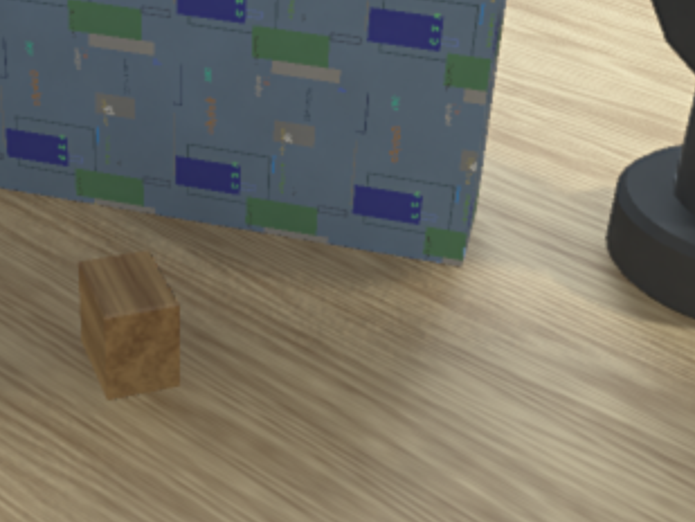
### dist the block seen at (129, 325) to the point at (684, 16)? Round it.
About 26 cm.

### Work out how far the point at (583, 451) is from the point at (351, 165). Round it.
About 17 cm.

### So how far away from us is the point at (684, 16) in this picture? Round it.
About 54 cm.

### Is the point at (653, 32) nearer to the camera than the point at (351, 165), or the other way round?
The point at (351, 165).

